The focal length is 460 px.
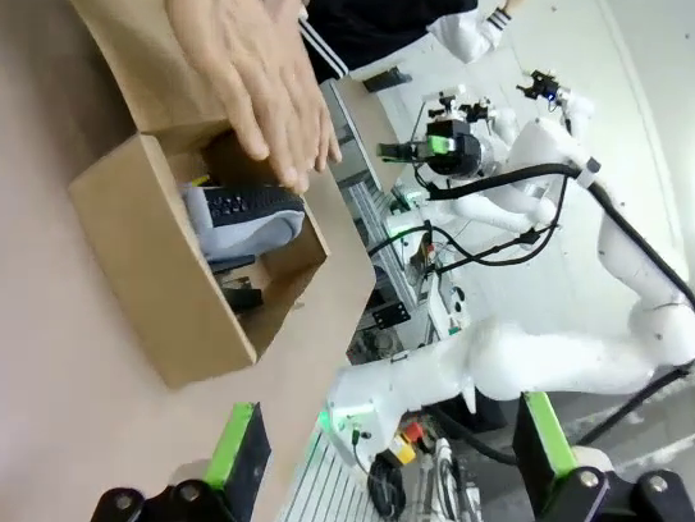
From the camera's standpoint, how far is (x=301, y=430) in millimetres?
502

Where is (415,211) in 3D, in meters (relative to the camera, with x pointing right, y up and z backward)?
(0.296, 0.216, -2.000)

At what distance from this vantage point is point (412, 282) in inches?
74.04

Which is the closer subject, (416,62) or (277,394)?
(277,394)

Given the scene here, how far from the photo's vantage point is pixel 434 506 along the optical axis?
94.6 cm

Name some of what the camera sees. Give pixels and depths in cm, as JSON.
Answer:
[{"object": "pouch", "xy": [247, 214], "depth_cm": 34.2}, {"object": "box", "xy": [165, 273], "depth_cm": 31.2}]

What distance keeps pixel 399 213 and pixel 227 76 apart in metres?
1.853

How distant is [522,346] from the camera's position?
2.310 ft

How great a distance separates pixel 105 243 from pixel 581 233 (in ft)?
11.466

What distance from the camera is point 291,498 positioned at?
649mm

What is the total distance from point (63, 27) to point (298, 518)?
2.349 ft

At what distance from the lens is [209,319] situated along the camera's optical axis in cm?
31.6

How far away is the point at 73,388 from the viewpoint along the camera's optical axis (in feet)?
0.850

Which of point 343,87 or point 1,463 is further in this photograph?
point 343,87

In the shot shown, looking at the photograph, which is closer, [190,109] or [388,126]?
[190,109]

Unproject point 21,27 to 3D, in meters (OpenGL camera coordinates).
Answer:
(-0.279, 0.199, -0.288)

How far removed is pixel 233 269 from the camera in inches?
18.18

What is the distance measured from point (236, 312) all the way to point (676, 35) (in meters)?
2.731
